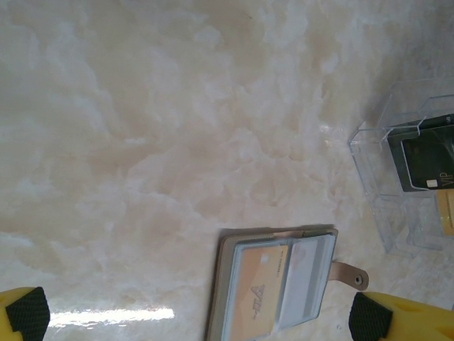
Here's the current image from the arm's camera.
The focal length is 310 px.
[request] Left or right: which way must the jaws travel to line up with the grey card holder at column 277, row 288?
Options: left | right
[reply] right
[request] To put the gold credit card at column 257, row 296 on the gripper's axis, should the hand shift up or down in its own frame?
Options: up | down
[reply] down
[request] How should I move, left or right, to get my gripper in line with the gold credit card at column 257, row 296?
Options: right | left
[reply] right
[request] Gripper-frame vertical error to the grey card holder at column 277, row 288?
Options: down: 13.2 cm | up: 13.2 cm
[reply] down: 13.2 cm
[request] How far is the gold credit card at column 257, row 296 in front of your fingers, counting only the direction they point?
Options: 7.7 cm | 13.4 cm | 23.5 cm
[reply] 13.4 cm
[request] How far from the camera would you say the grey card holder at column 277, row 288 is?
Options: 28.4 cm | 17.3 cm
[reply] 28.4 cm
